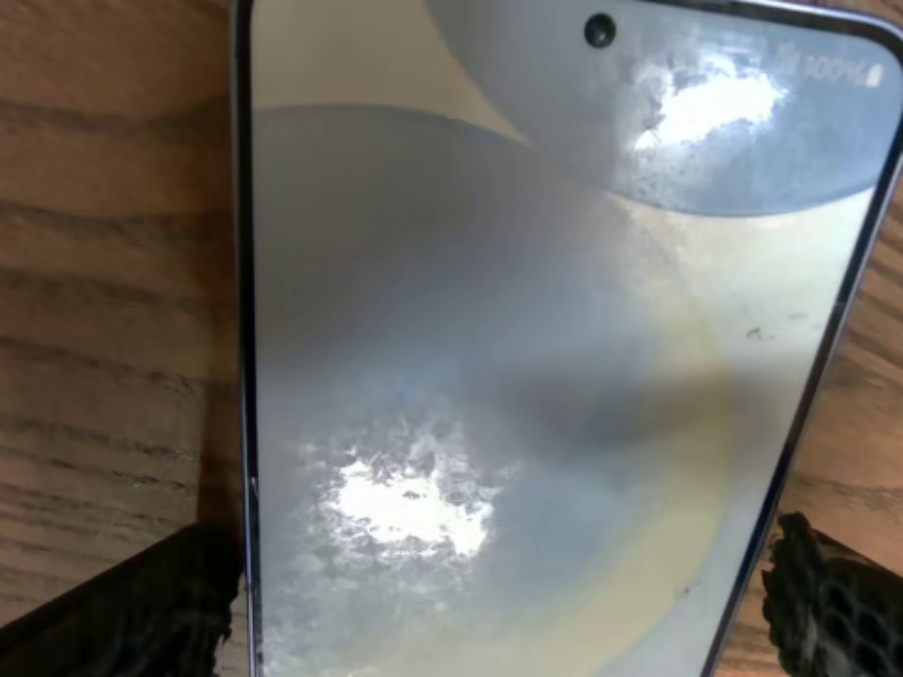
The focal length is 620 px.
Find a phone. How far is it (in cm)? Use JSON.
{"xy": [566, 185], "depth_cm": 7.0}
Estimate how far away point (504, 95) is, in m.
0.07
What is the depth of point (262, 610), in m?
0.09
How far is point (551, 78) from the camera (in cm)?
6.6
